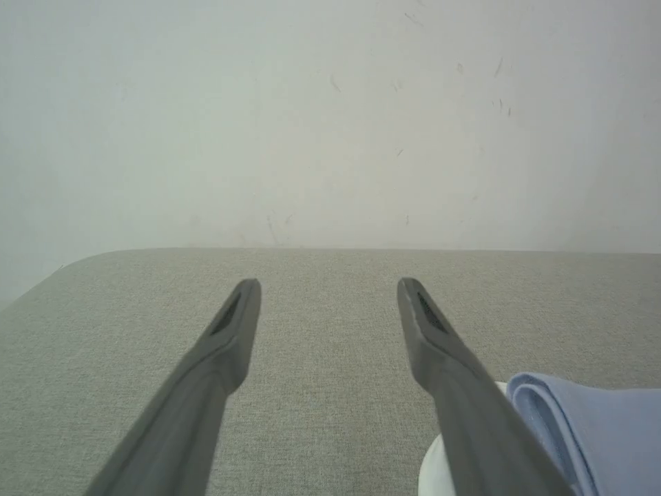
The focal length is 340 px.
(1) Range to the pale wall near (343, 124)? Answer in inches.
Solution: The pale wall near (343, 124) sits about 21.6 in away.
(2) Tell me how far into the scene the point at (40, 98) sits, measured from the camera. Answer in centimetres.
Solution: Looks like 52.7 cm.
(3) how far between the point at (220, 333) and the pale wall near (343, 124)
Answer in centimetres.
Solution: I'd say 52.2 cm.
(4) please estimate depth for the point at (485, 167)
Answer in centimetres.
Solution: Approximately 58.9 cm.
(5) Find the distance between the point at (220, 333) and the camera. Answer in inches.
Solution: I'd say 3.1 in.
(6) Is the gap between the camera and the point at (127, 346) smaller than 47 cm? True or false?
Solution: true
